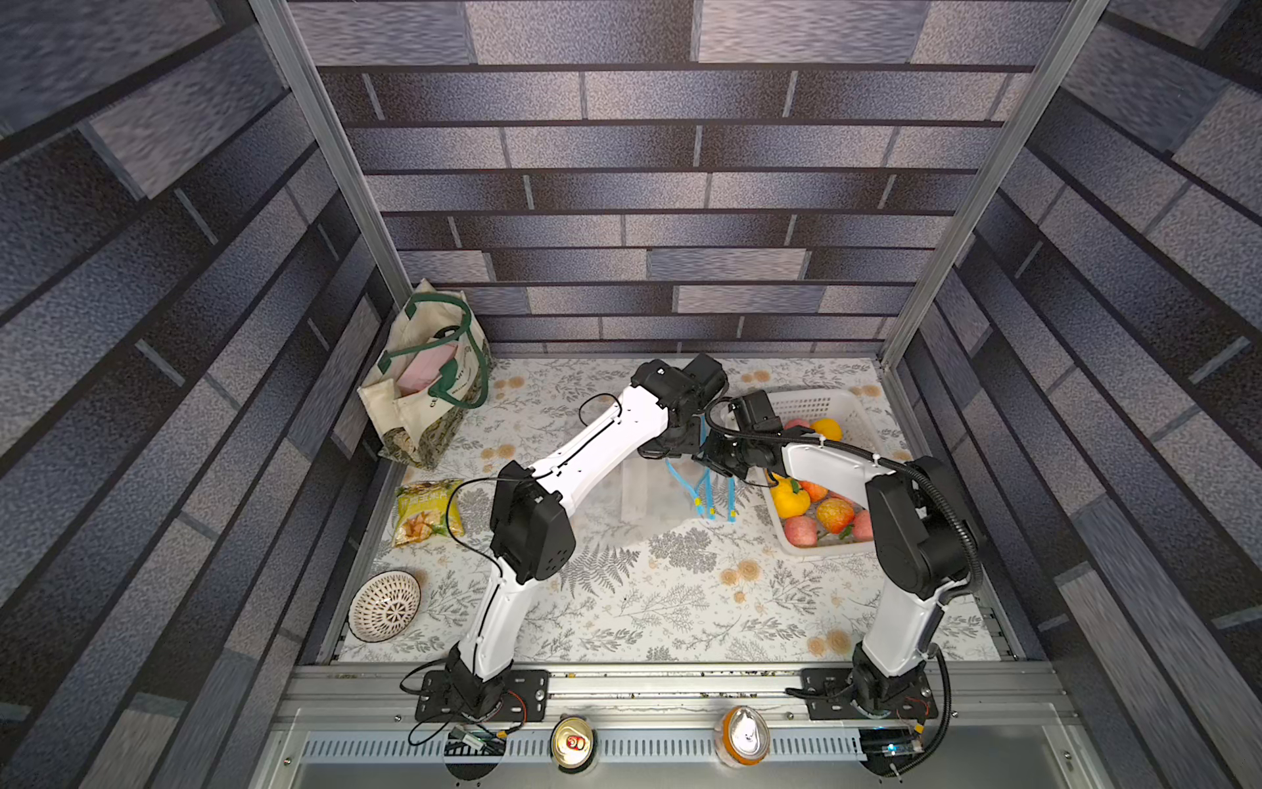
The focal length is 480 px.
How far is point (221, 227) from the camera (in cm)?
62.8
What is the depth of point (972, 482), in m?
0.968
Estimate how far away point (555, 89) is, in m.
0.807
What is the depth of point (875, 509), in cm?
52.8
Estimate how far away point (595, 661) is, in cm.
79.1
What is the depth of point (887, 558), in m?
0.536
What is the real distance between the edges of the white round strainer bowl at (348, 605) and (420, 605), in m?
0.113
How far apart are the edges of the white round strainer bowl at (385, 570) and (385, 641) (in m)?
0.114
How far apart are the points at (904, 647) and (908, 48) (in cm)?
90.1
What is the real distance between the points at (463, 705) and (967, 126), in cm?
127.0
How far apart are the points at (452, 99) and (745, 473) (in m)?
0.838
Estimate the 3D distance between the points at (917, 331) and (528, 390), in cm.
96.8
